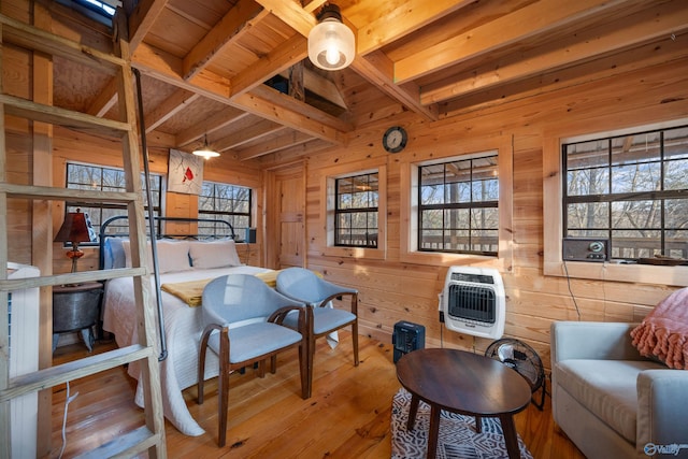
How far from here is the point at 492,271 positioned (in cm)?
232

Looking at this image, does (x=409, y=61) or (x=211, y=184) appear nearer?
(x=409, y=61)

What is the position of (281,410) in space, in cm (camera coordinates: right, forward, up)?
(-42, 192, -122)

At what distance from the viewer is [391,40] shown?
168cm

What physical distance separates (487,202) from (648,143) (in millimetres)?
1126

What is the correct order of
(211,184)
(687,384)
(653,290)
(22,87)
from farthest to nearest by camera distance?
(211,184) → (653,290) → (22,87) → (687,384)

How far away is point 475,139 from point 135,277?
268cm

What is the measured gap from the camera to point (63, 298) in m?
2.47

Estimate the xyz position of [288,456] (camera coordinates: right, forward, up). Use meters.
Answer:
(-0.30, 1.54, -1.22)

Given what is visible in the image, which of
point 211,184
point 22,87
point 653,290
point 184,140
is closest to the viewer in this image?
point 22,87

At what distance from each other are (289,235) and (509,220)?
3107mm

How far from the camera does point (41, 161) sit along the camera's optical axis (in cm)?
147

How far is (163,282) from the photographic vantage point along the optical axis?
2.63 m

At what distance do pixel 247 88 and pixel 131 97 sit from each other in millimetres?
1037

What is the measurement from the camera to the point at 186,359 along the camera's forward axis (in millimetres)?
1945

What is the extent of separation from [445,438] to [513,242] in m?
1.57

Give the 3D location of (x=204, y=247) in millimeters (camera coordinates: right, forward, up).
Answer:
(-1703, 3490, -224)

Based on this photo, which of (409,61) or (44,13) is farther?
(409,61)

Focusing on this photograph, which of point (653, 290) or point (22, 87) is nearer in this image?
point (22, 87)

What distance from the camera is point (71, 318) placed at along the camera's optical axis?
8.23 ft

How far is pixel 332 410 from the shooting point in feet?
6.33

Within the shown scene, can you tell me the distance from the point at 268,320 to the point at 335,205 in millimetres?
1995

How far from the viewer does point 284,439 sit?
166 centimetres
